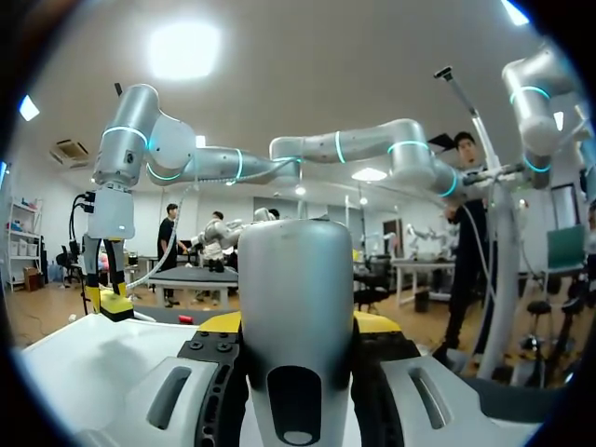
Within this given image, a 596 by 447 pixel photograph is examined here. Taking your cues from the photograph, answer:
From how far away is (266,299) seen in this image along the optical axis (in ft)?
0.233

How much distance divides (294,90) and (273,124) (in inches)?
27.81

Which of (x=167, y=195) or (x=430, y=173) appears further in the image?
(x=167, y=195)

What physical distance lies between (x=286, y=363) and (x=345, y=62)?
212.7 cm

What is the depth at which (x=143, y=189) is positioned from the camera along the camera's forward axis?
3.639 metres

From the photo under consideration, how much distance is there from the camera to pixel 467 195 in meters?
0.568

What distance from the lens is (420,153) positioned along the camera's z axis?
1.380 feet

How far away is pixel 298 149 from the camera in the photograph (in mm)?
579

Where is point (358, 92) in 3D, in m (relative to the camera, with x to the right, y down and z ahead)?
(0.635, -1.547, 1.759)

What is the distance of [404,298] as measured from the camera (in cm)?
314.2

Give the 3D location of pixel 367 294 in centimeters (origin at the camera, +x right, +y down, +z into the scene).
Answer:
(77.1, 76.8, 217.3)

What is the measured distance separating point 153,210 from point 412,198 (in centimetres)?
630.3

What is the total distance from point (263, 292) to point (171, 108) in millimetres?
2763

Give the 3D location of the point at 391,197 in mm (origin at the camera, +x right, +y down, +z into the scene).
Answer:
(2408, -875, 4912)

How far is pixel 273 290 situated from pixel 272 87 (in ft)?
7.483

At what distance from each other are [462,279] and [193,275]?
213.6 cm

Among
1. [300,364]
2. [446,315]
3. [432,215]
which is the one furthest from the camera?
[432,215]

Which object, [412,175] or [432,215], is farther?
[432,215]

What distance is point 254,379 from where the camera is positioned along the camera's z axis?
0.069 metres

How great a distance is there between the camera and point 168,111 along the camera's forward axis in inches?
67.98

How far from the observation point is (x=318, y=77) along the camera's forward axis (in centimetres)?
157.7

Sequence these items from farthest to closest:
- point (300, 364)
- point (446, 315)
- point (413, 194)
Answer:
point (413, 194) > point (446, 315) > point (300, 364)

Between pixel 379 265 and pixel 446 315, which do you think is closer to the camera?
pixel 446 315
